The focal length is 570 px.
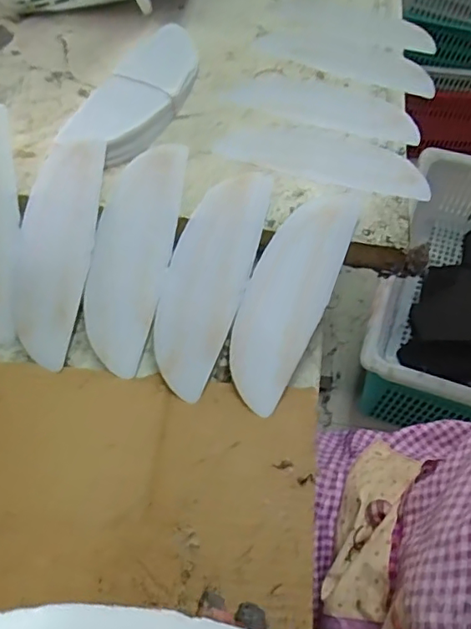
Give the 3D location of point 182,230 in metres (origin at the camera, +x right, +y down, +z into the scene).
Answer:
(-0.049, -0.079, 0.531)

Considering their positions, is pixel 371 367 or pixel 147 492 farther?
pixel 371 367

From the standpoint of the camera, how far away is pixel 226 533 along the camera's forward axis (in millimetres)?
437

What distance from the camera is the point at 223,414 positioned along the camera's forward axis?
492 millimetres

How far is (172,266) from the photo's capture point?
1.724ft

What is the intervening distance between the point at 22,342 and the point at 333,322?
961 mm

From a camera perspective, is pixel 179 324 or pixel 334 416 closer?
pixel 179 324

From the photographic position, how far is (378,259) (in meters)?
0.54

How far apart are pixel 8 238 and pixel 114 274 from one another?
10.7cm

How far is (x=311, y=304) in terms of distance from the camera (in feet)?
1.67

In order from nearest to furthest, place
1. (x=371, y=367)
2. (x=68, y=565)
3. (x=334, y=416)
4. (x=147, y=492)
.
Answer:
1. (x=68, y=565)
2. (x=147, y=492)
3. (x=371, y=367)
4. (x=334, y=416)

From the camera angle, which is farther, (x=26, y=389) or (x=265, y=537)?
(x=26, y=389)

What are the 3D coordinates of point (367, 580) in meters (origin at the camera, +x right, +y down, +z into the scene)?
(0.106, 0.214, 0.453)

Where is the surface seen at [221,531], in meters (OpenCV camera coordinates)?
(-0.011, 0.167, 0.437)

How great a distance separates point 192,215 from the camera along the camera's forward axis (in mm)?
533

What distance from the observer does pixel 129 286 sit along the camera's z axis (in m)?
0.52

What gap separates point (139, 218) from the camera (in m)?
0.52

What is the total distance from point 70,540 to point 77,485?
0.04 m

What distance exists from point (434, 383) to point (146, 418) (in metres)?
0.55

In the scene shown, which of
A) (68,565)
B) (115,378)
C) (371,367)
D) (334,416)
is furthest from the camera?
(334,416)

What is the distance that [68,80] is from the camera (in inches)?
25.17

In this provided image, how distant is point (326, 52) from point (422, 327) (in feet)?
1.85

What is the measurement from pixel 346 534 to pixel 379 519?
0.103ft
